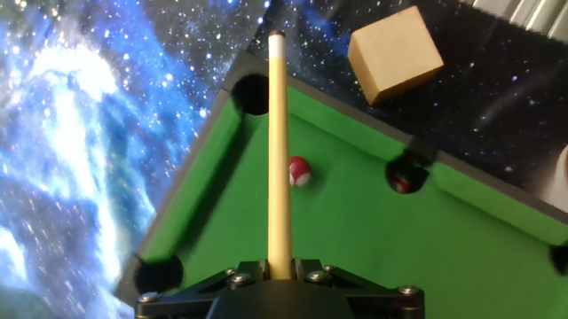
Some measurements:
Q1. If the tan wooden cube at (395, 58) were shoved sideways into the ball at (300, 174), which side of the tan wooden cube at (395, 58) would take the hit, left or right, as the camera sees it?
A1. Left.

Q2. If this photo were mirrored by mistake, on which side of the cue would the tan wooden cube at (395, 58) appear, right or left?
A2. Left.

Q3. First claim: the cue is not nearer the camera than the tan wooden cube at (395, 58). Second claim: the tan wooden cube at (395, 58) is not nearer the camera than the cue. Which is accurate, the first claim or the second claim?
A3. The second claim.

